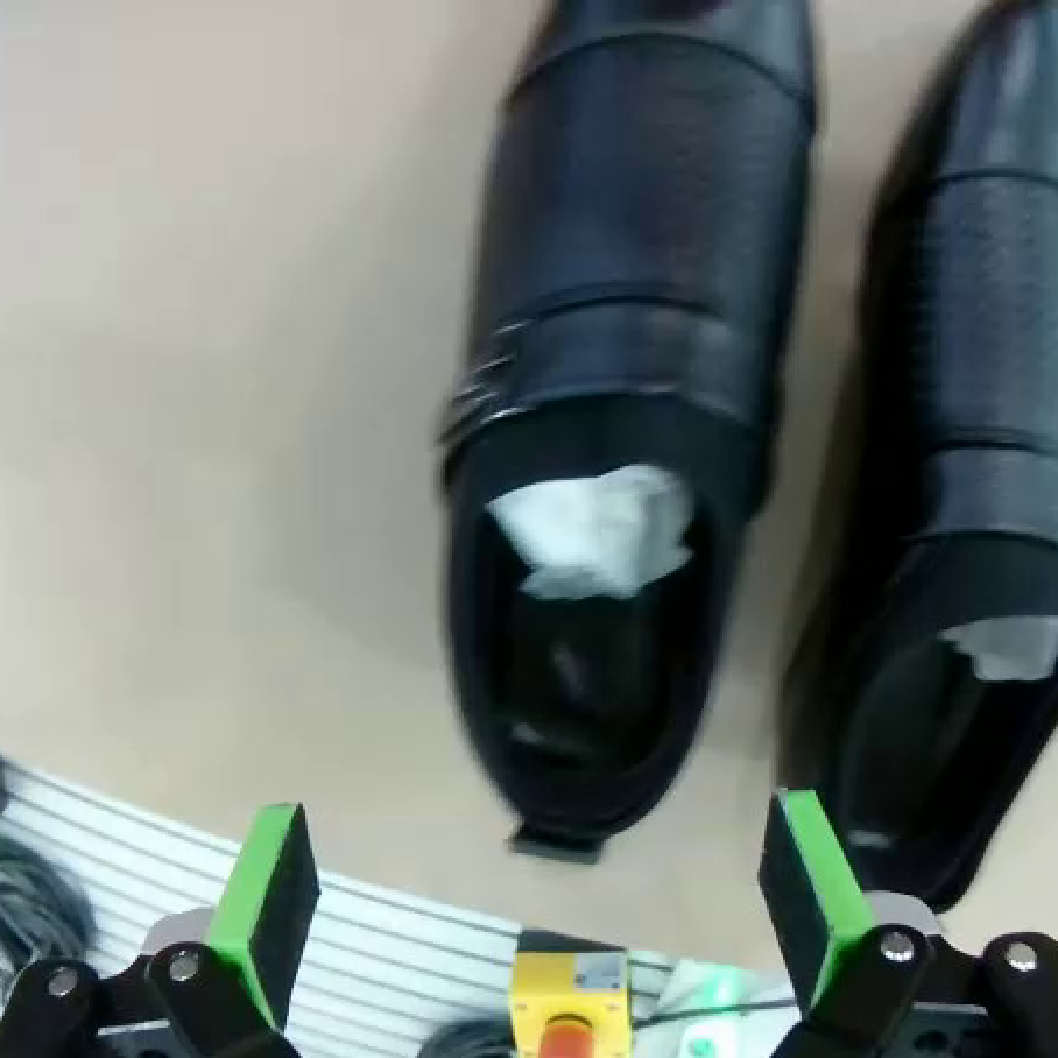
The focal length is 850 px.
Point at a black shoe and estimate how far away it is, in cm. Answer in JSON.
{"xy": [658, 117], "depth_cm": 17.8}
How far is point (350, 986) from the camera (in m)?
0.584
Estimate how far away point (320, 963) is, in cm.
57.8
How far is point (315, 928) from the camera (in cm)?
56.2
